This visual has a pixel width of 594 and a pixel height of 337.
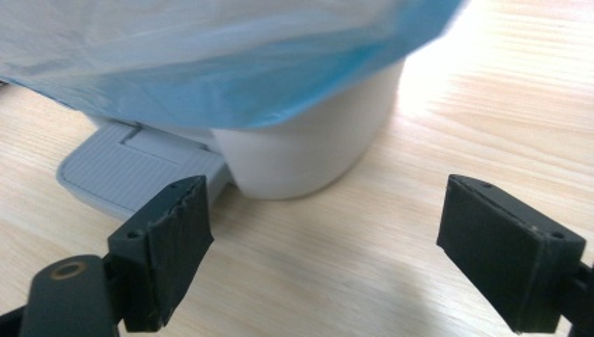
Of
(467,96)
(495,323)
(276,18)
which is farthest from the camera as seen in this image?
(467,96)

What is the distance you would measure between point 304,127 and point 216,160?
0.034m

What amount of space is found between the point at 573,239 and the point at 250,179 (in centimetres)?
10.0

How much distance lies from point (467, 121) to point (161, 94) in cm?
15.7

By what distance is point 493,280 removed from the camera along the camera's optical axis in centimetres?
7.4

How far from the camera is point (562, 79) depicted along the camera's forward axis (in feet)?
0.600

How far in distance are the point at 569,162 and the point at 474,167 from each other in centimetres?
4.7

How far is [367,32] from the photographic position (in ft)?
0.201

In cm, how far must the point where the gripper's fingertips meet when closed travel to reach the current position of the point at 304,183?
2.1

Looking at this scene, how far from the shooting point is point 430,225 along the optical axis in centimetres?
13.5

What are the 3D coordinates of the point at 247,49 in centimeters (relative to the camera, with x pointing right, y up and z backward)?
(-1.1, 2.6, -6.7)

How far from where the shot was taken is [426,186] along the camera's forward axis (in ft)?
0.481

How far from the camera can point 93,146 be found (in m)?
0.132

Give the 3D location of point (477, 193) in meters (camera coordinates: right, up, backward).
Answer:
(0.047, -0.007, -0.080)

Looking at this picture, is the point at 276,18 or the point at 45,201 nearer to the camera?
the point at 276,18

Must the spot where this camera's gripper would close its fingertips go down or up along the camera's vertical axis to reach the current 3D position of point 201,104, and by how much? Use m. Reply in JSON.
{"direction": "up", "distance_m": 0.025}

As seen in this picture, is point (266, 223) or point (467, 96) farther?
point (467, 96)

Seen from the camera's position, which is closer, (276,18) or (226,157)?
(276,18)

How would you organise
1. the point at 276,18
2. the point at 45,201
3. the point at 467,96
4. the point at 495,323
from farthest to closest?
the point at 467,96 > the point at 45,201 > the point at 495,323 > the point at 276,18

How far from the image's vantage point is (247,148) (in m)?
0.107

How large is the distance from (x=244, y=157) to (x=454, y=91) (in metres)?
0.141

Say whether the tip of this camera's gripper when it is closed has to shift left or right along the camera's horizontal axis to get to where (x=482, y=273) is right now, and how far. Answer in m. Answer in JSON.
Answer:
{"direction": "right", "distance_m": 0.039}

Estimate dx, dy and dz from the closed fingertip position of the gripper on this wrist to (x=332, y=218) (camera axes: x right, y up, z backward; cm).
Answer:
(0.8, -1.6, -2.7)

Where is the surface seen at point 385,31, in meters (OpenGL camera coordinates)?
(0.018, 0.027, -0.061)

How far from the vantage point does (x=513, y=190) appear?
0.143 m

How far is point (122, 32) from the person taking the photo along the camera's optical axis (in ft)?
0.227

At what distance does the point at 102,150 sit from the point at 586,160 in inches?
8.97
